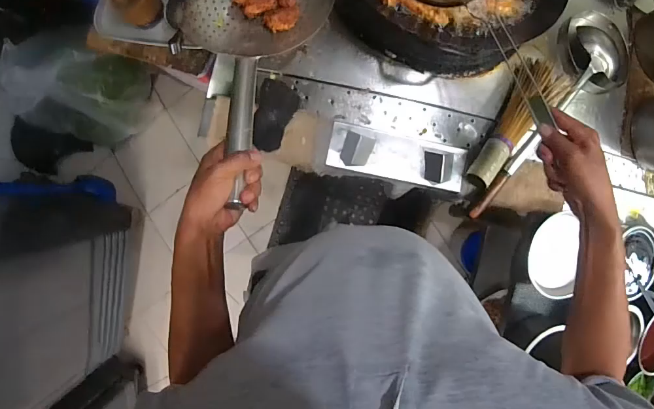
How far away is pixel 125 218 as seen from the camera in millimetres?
1303

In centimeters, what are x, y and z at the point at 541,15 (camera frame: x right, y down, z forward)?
(38.7, -33.2, 58.8)

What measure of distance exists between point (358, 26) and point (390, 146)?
0.798 feet

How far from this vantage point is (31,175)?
1292mm

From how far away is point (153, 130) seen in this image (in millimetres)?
1391

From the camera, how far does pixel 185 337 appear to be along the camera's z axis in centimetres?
43.9

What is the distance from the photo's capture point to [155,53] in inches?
29.71

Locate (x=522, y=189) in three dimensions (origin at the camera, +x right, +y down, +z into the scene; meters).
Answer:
(0.365, -0.022, 0.689)

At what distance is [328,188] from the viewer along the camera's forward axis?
1390mm

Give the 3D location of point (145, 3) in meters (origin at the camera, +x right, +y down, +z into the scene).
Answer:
(-0.379, -0.403, 0.691)

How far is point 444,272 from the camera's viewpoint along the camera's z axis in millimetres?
402

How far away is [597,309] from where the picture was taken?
1.211 ft

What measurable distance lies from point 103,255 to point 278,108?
0.817 metres

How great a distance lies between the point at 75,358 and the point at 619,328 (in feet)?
4.610

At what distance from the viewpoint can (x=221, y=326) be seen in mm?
483
